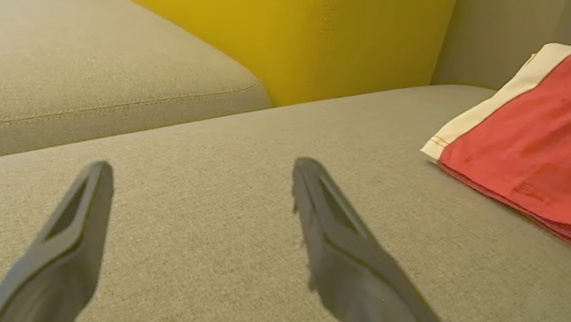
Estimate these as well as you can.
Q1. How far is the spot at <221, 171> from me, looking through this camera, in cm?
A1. 36.9 cm.

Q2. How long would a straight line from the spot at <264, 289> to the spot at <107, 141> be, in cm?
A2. 23.0 cm.

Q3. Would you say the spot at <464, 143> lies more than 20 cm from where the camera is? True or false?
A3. True.

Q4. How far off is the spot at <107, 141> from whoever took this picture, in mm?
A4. 408 mm.

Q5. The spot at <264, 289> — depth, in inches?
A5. 10.4 in.

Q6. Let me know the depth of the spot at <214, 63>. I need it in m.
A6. 0.743 m.

